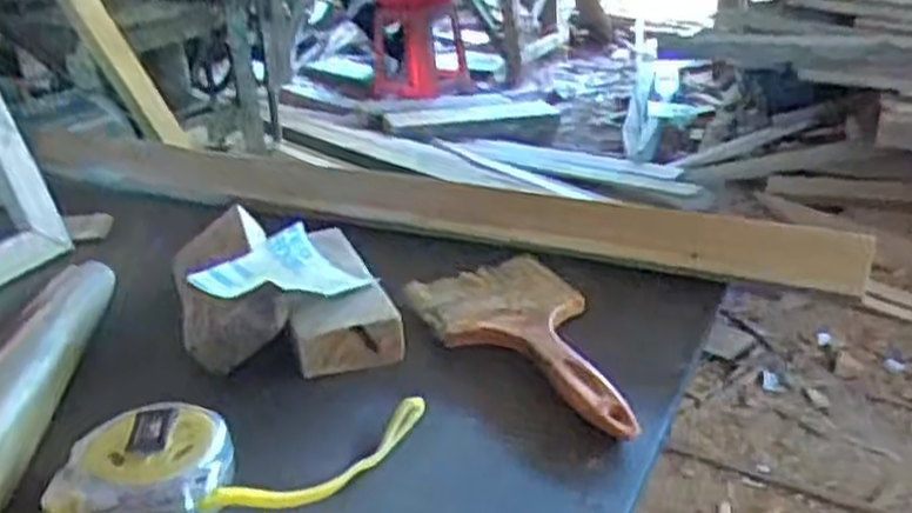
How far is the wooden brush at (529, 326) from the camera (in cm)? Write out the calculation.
Opposite edges: (402, 290), (635, 417)
Actual size across the line of sight ≈ 14.9 cm
Size in the image = √((635 − 402)² + (417 − 290)²) = 265 px
Focal length ≈ 920 px
Depth = focal length × actual size / size in the image = 920 × 14.9 / 265 = 51.7 cm
